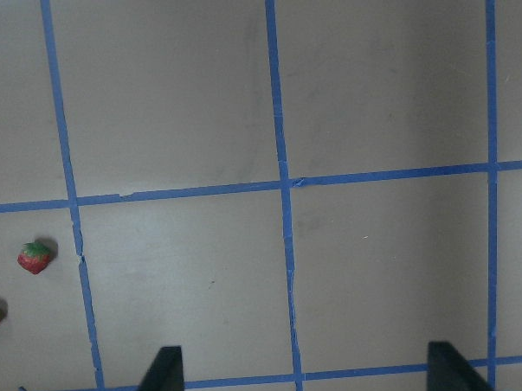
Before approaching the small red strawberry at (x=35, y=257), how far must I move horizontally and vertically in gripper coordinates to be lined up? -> You'd move 27.7 centimetres to the left and 2.5 centimetres down.
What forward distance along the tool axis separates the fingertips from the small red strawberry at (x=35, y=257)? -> 27.8 centimetres forward.
